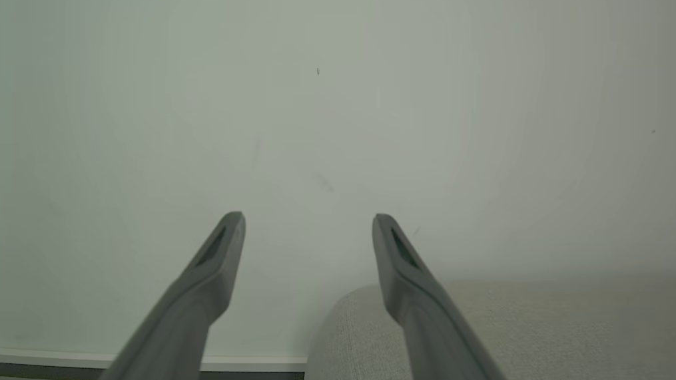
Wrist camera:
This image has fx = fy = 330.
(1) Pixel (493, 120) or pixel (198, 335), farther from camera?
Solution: I think pixel (493, 120).
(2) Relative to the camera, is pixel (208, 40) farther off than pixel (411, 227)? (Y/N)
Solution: N
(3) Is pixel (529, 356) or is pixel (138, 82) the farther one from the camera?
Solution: Pixel (138, 82) is farther.
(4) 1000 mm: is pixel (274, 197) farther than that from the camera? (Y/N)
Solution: N
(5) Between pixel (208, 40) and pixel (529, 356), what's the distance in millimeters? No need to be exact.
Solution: Straight line: 514 mm.
